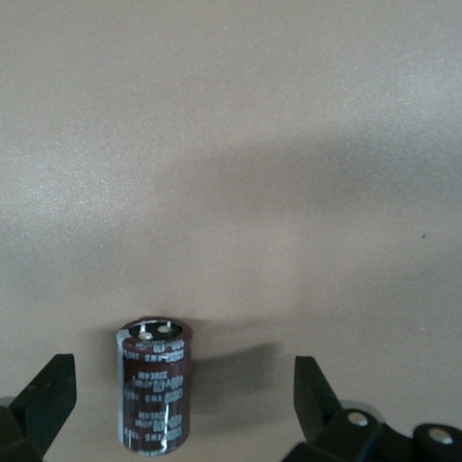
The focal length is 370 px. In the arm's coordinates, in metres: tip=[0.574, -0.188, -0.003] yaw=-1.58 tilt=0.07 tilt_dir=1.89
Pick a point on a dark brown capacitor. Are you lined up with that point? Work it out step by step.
Dark brown capacitor: pixel (156, 390)
Going straight down, the gripper lands at: (184, 376)
Offset right in the image ≈ -0.007 m
Offset up in the image ≈ 0.008 m (as if seen from straight overhead; perspective puts the point's pixel below the landing spot)
Image right, in the arm's axes = (cos(yaw), sin(yaw)) = (cos(-1.58), sin(-1.58)) = (-0.009, -1.000)
Image up, in the arm's axes = (-sin(yaw), cos(yaw)) = (1.000, -0.009)
Move = offset right * image right + offset up * image up = -0.007 * (-0.009, -1.000) + 0.008 * (1.000, -0.009) = (0.008, 0.007) m
Goal = tip + move = (0.574, -0.188) + (0.008, 0.007) = (0.582, -0.181) m
Distance to move = sqrt(0.008^2 + 0.007^2) = 0.011 m
Lined up (within 0.02 m)? 0.011 < 0.02, so yes
